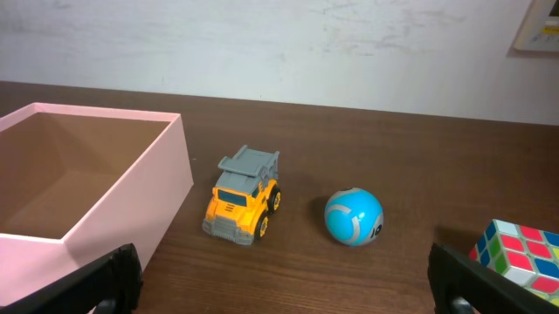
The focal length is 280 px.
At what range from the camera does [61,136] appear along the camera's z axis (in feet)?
1.180

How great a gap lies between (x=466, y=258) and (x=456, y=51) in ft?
1.862

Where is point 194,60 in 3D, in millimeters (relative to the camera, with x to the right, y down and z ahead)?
(-176, -204, 603)

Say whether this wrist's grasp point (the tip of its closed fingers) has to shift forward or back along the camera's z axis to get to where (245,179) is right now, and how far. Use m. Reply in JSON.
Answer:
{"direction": "forward", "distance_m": 0.193}

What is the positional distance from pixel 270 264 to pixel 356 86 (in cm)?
42.6

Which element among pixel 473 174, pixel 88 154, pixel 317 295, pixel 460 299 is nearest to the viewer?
pixel 460 299

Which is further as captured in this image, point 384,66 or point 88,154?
point 384,66

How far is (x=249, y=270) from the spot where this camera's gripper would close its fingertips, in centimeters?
19.9

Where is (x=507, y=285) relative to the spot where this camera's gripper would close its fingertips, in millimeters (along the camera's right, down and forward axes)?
(52, -6, -32)

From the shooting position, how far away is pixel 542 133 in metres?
0.531

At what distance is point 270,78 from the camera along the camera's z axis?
0.600 m

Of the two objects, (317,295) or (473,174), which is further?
(473,174)

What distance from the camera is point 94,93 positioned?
0.634m

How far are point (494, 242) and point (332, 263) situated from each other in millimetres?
145

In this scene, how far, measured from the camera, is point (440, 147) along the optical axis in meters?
0.479

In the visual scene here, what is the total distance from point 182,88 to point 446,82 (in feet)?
1.813

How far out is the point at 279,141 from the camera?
479 millimetres

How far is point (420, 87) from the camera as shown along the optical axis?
22.15 inches

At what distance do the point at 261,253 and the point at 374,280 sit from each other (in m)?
0.113

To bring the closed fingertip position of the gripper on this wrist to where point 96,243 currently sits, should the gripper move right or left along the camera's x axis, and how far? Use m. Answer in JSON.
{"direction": "left", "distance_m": 0.127}

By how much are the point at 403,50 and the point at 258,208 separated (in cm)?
43.2

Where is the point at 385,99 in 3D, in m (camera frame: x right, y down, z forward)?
(0.225, -0.116, 0.586)

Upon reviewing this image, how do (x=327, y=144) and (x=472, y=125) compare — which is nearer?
(x=327, y=144)

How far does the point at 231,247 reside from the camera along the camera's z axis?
29.8cm

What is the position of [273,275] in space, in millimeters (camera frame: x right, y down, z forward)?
(-3, 115, 272)

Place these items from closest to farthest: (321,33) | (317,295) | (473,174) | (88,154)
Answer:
(317,295), (88,154), (473,174), (321,33)

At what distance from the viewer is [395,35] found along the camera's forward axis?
20.43 inches
